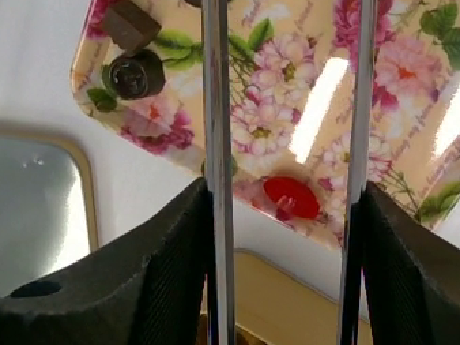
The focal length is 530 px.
Would a left-to-right scan of this photo reach the red sweet before the brown square?
no
Which direction, left or right, would the brown square need to go to end up on the other side of the red sweet as seen by the camera?
right
If you cropped rows off the bottom of the photo one at a time, which of the brown square or the red sweet would disappear first?
the red sweet
